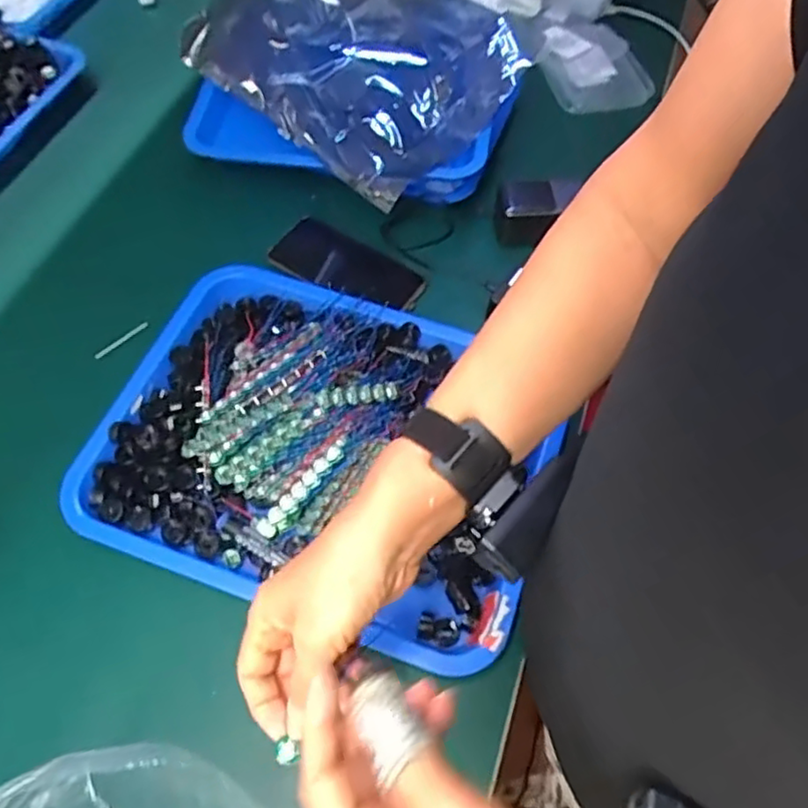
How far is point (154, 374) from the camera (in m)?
0.53
